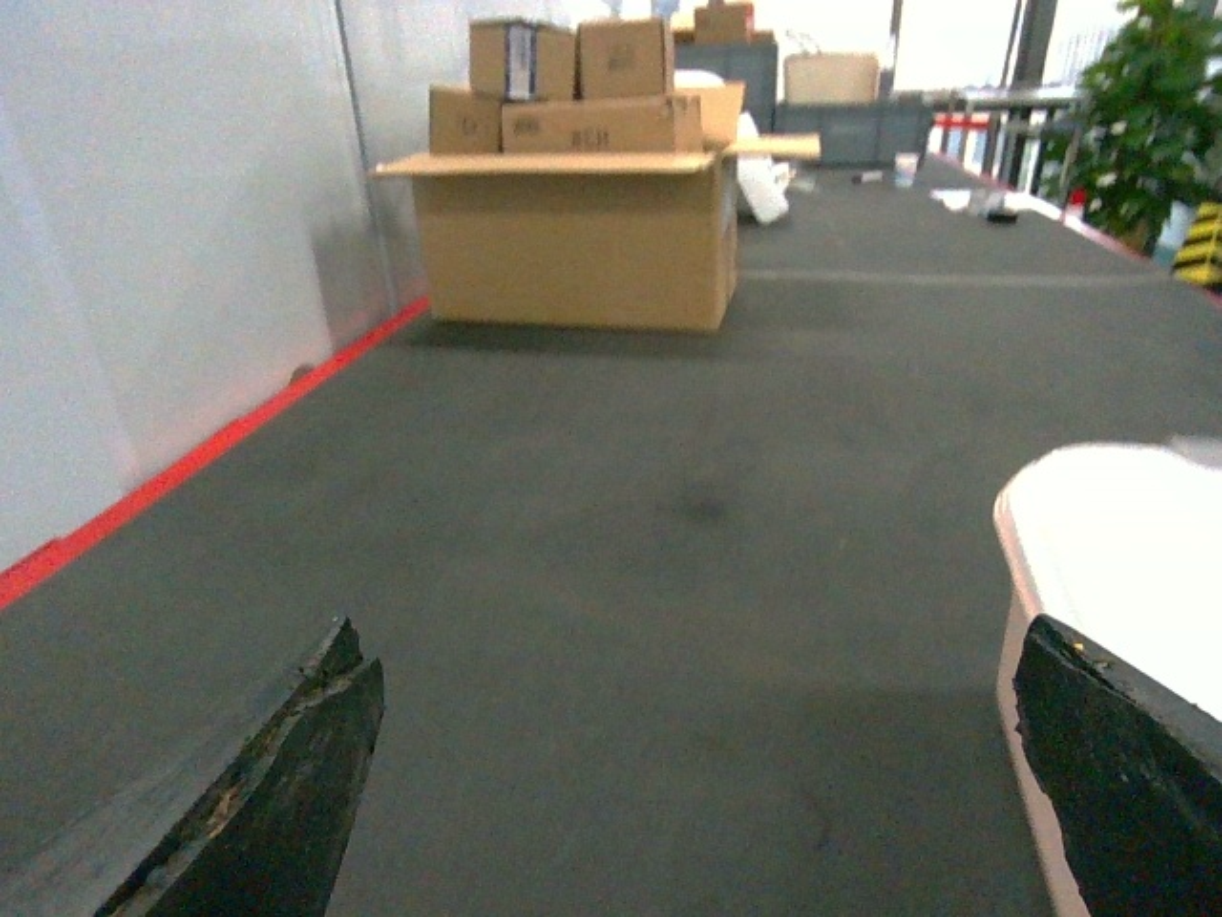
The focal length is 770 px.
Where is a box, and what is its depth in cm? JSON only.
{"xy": [524, 62], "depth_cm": 106.6}
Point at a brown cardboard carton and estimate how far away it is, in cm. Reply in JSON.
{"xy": [659, 123], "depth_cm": 103.8}
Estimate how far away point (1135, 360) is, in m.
0.997
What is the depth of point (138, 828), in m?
0.065
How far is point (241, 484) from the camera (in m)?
0.775
